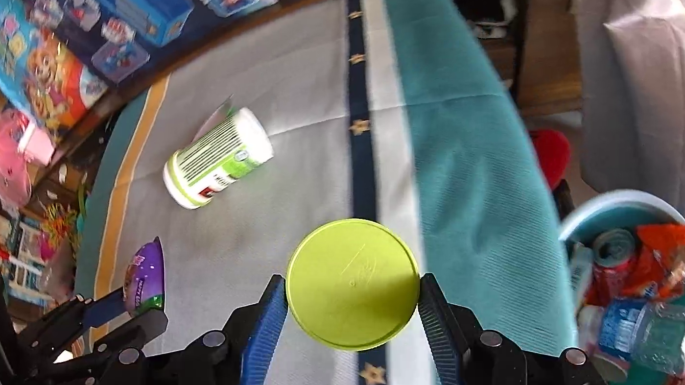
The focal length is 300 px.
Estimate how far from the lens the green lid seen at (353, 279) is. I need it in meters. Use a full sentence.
The distance between the lens and the green lid seen at (353, 279) is 0.117 meters.
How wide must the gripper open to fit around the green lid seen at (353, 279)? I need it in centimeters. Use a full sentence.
The estimated width of the green lid seen at (353, 279) is 5.3 centimeters.
